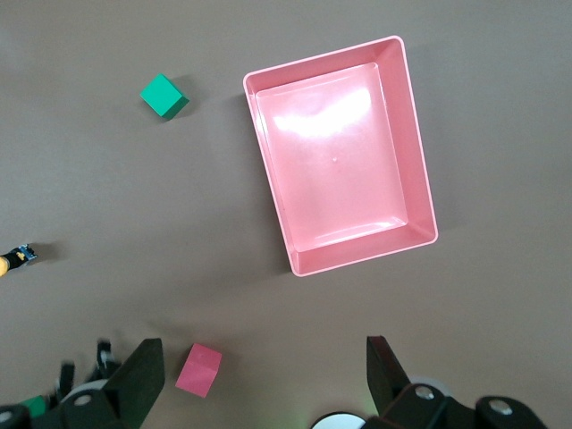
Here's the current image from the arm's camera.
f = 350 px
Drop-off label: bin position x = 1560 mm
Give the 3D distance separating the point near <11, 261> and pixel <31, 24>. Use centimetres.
39.5 centimeters

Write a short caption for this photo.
A robot gripper hovers over a plain surface with a tray and some small colored blocks.

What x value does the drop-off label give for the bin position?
The label gives an x value of 1560 mm.

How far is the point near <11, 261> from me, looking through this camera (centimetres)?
58.0 centimeters

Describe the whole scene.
A plain grey surface is seen from above, with an empty pink rectangular tray right of center. A green block sits to its upper left and a pink block lies near the bottom, while a small black, yellow and blue object is cut off at the left edge. Dark gripper parts show along the bottom, with a bit of green at the lower left and a white rounded object partly visible at the bottom edge.

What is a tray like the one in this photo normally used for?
Holding or carrying small items

